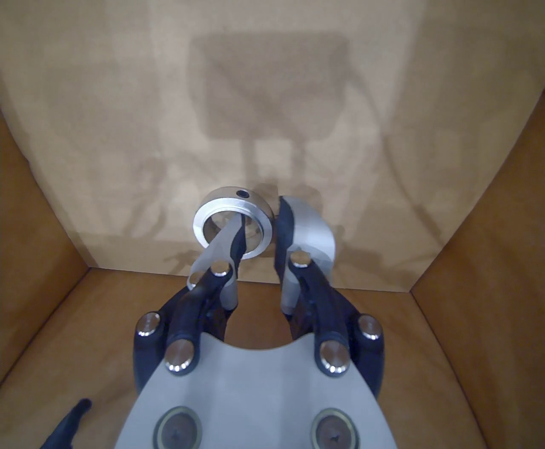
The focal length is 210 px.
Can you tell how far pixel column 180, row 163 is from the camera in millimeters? I'd say 112 mm.
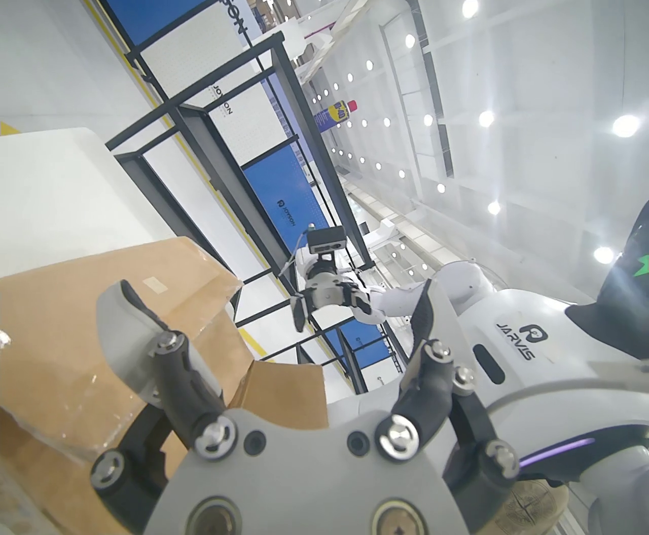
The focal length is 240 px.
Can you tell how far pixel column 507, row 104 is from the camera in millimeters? I'd say 3246 mm.
